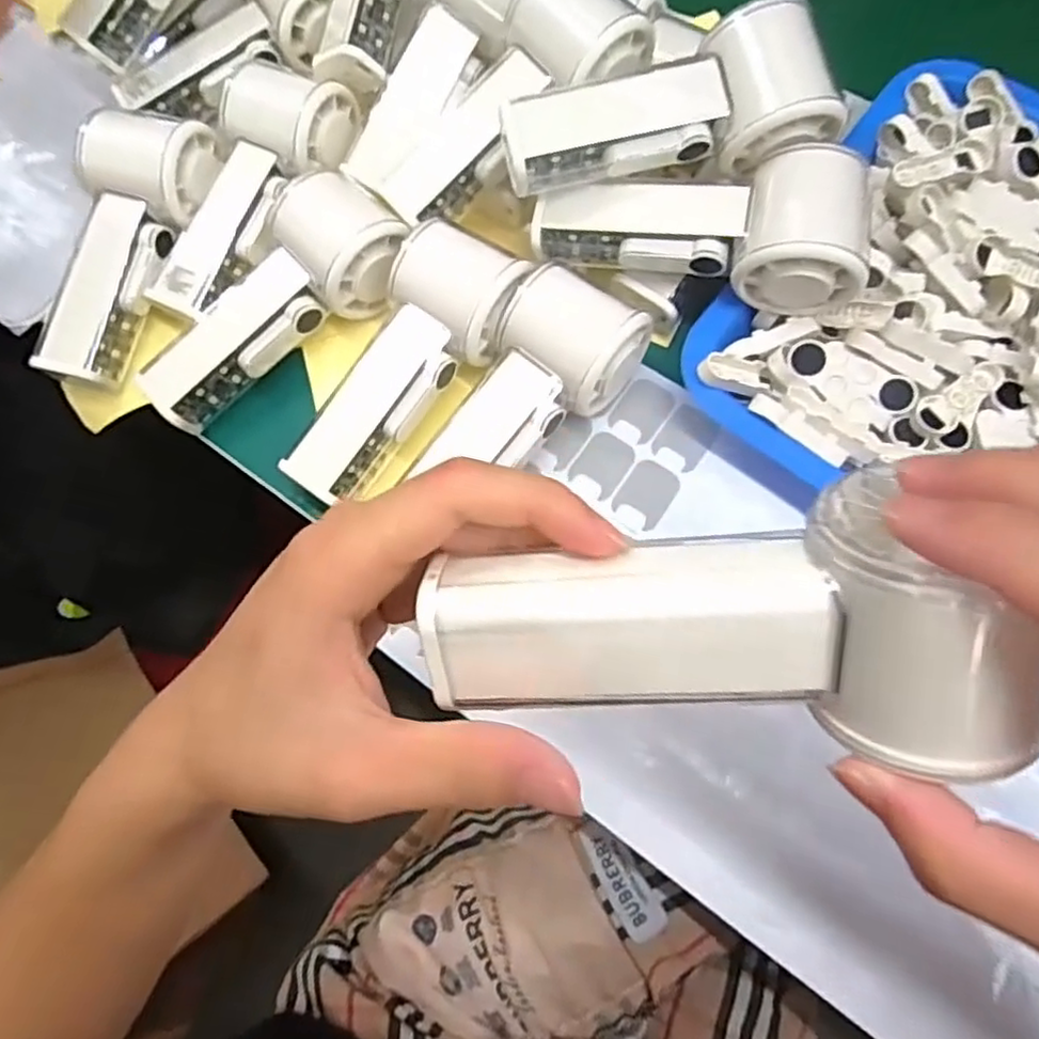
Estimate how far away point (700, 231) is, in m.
0.310
